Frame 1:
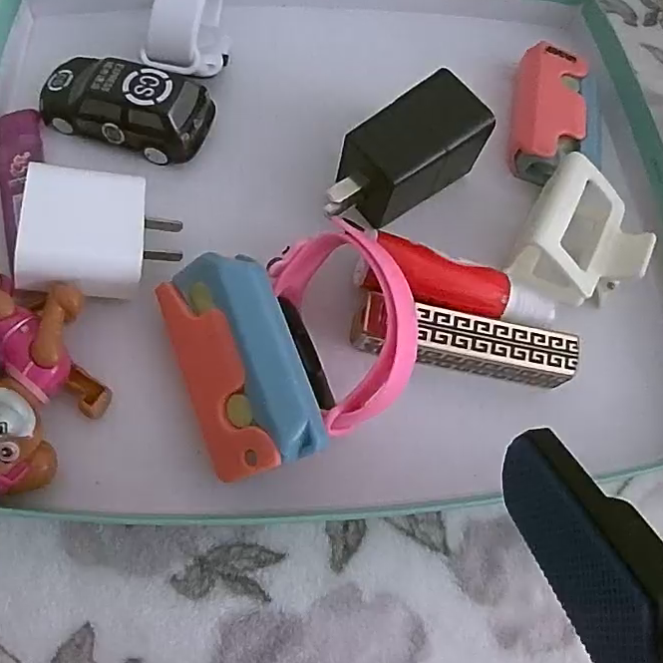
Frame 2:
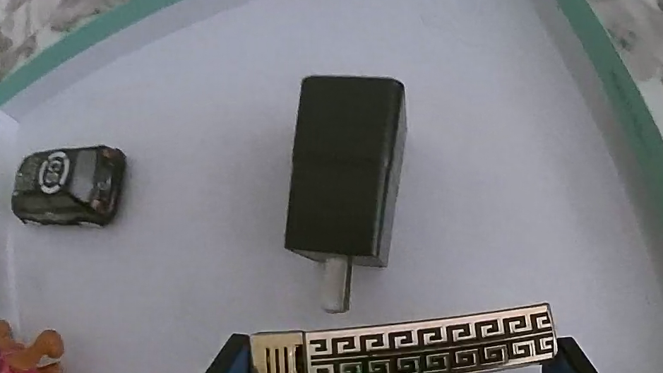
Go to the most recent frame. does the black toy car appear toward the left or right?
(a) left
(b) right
a
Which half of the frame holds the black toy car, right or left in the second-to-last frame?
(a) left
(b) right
a
